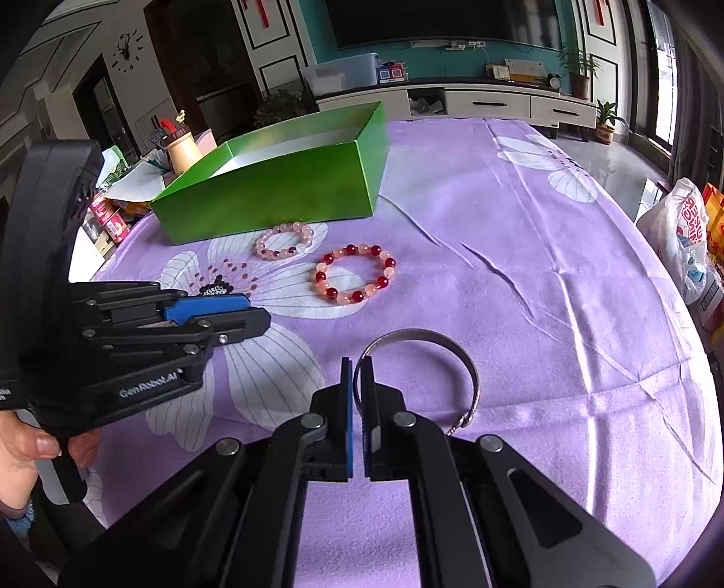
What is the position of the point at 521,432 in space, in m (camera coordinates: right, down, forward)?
(0.077, 0.065, 0.103)

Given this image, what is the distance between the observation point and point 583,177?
0.234m

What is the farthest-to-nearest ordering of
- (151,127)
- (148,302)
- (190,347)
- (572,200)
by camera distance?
1. (151,127)
2. (572,200)
3. (148,302)
4. (190,347)

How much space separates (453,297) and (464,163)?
0.213 meters

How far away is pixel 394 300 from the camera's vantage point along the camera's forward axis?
0.577ft

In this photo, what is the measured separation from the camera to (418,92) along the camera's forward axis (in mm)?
1461

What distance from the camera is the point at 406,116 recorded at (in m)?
1.535

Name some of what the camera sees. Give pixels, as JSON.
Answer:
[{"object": "silver bangle", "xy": [421, 358]}]

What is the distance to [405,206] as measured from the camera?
0.247 meters

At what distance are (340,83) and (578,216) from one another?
1.828m

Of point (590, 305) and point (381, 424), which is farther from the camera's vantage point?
point (590, 305)

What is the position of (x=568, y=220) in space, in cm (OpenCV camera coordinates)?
(18.9, -6.6, 19.1)

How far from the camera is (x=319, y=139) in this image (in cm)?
37.5

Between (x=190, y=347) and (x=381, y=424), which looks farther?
(x=190, y=347)

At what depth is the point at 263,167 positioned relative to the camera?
0.710 ft

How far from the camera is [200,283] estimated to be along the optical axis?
9.44 inches

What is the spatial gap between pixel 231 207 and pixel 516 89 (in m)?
1.929

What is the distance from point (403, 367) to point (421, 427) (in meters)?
0.070
